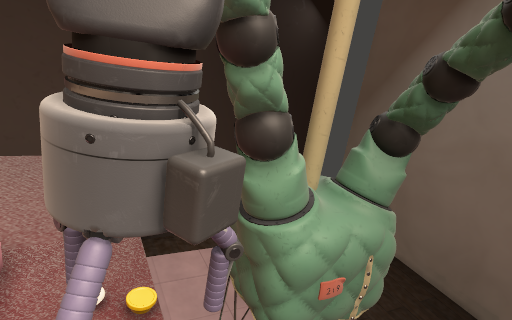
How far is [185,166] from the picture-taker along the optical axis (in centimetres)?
13.9

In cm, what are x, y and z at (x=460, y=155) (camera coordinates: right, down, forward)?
(124.2, -2.7, 207.3)

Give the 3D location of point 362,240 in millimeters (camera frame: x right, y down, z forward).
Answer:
(225, 170, 720)

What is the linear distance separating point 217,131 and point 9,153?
44.12 inches

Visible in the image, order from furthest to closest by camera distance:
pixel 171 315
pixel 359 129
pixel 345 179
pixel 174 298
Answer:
1. pixel 359 129
2. pixel 174 298
3. pixel 171 315
4. pixel 345 179

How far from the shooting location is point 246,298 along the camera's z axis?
2.504 feet

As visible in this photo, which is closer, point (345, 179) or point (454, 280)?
point (345, 179)

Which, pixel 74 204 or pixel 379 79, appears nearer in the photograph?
pixel 74 204

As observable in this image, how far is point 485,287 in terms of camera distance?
6.421ft

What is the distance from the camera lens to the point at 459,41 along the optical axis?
0.634 m

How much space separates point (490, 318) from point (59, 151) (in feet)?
8.052

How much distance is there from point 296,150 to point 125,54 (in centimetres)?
54.5

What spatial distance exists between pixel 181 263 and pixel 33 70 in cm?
130.2

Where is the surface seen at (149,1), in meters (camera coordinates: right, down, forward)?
(-0.043, -0.064, 0.139)

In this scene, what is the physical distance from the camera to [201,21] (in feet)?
0.475

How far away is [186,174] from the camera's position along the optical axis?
0.139 metres

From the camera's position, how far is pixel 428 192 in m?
2.268

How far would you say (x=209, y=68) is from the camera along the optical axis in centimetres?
203.6

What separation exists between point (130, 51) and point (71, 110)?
36mm

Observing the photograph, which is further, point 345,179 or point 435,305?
point 435,305

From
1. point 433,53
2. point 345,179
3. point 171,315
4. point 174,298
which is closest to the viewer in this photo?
point 345,179

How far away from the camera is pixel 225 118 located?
219.8cm

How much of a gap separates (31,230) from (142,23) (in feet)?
3.384
